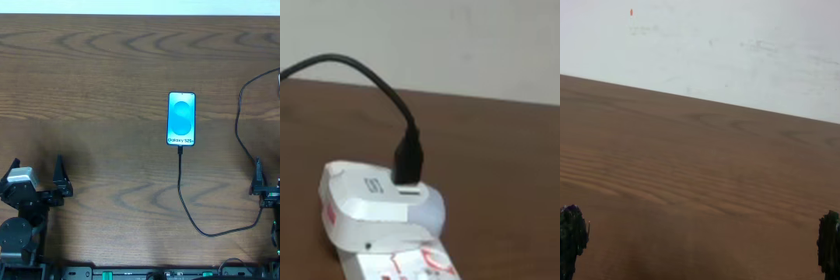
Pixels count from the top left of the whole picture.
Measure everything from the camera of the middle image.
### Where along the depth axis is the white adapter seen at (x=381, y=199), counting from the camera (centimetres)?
approx. 35.4 cm

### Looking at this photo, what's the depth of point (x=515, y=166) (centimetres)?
approx. 54.2 cm

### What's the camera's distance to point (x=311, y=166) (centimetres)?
approx. 44.8 cm

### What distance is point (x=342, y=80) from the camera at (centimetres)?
approx. 61.7 cm

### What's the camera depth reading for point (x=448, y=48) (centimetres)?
approx. 65.5 cm

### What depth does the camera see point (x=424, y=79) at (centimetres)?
approx. 66.2 cm

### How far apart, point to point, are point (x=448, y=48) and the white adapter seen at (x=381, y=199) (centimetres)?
approx. 33.1 cm

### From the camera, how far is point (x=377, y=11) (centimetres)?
approx. 60.8 cm

